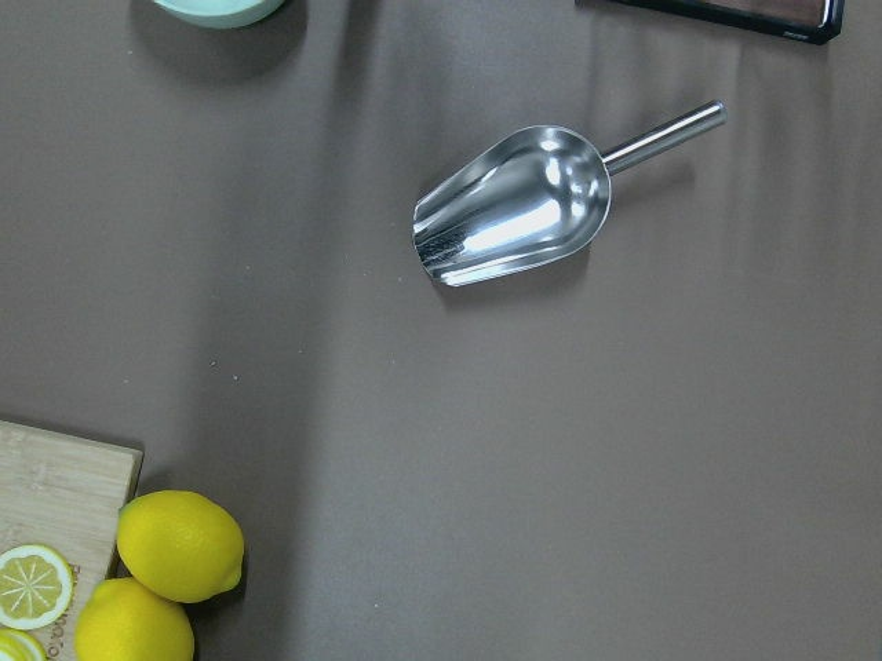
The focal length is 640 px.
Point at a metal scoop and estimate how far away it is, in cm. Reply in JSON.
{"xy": [516, 205], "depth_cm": 47.6}
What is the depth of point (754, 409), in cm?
50.2
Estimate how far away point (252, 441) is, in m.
0.478
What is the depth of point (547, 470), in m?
0.489
